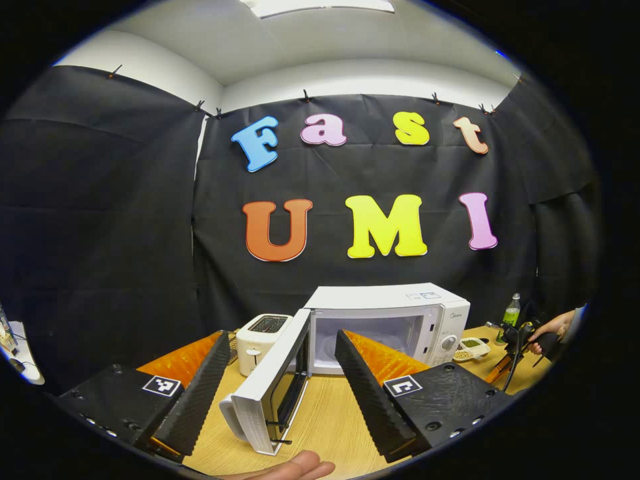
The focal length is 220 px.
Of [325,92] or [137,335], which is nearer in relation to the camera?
[137,335]

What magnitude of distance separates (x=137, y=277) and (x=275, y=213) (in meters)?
0.671

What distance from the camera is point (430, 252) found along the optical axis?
0.844 m

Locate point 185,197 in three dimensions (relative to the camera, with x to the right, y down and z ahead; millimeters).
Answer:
(-618, -230, 832)

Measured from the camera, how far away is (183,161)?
2.657 ft

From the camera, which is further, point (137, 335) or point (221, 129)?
point (221, 129)

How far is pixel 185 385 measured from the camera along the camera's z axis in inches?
2.36

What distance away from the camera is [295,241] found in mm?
895

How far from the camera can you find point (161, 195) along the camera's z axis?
28.07 inches

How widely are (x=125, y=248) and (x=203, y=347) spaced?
80.2cm

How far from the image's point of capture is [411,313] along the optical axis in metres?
0.438

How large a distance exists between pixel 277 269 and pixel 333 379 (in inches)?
22.28

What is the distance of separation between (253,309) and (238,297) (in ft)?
0.298

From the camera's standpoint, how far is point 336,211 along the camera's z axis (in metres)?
0.906

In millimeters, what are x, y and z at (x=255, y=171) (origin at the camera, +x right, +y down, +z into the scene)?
(-300, -379, 940)

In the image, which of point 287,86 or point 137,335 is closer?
point 137,335

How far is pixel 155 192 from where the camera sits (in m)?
0.683

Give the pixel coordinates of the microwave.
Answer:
(393, 323)
